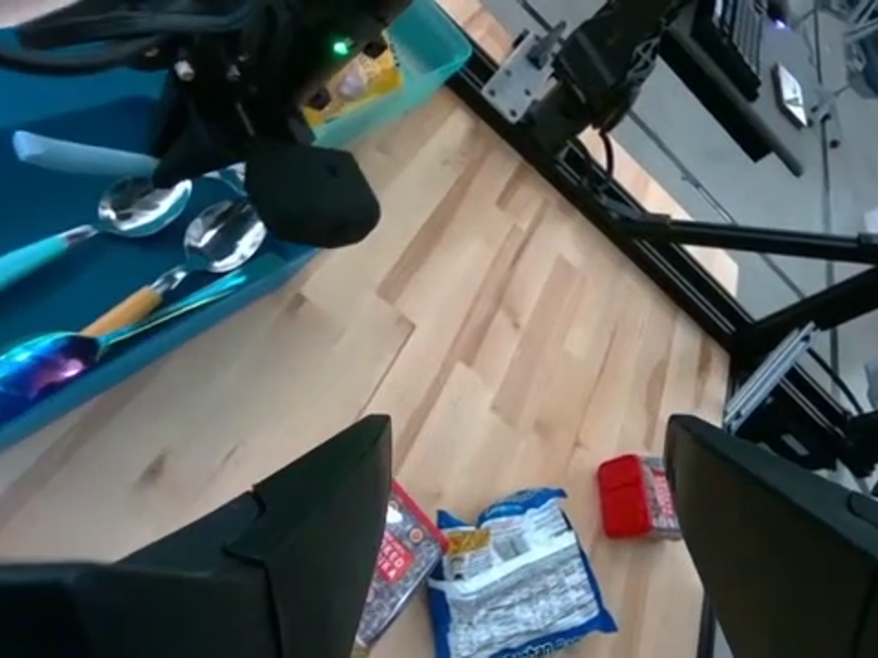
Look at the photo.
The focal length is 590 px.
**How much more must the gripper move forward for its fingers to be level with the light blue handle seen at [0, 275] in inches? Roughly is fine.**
approx. 8 in

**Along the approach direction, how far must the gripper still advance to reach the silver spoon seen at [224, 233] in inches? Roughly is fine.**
approx. 11 in

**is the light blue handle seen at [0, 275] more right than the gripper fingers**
nope

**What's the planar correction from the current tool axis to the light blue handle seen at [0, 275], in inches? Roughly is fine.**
left: 11 in, down: 1 in

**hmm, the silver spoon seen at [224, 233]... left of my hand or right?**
left

